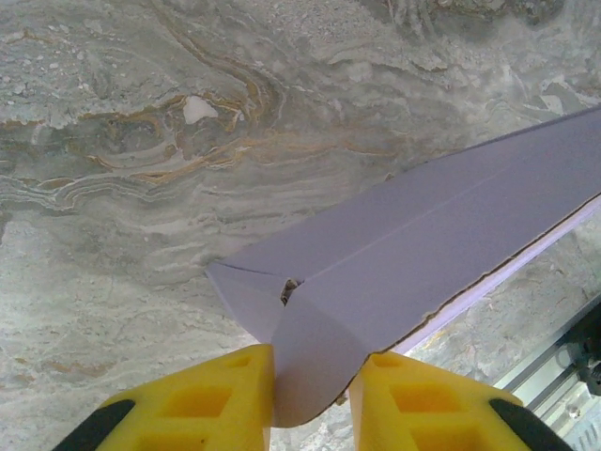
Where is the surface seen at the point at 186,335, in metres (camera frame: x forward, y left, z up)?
(0.226, 0.073, -0.068)

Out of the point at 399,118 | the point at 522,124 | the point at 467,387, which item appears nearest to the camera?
the point at 467,387

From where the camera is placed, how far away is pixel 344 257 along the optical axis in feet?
0.379

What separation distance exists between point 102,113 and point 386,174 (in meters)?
0.202

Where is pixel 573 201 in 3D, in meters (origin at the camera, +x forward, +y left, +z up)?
(0.107, -0.079, 0.007)

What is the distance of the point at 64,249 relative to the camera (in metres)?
0.205

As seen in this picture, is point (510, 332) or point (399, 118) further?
point (510, 332)

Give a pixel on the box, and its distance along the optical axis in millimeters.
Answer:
(441, 234), 112 millimeters

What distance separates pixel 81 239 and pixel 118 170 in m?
0.045

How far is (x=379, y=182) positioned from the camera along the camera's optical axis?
0.953ft

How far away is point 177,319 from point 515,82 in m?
0.376

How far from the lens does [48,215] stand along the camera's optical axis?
0.669 feet

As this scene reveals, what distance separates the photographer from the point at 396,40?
30.9cm

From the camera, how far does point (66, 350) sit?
0.202 m

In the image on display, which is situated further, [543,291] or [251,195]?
[543,291]

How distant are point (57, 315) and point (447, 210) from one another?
0.681ft

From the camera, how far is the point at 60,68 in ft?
0.696

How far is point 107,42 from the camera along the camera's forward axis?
0.223 metres
